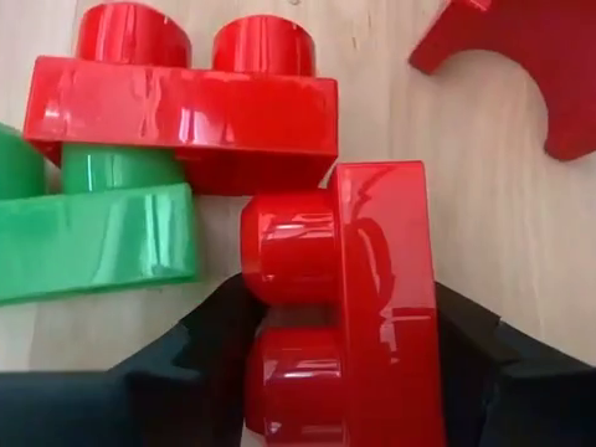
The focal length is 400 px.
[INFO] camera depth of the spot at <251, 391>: 3.1 in
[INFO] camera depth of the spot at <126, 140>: 3.0 in
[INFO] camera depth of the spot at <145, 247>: 2.9 in
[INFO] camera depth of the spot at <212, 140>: 3.1 in
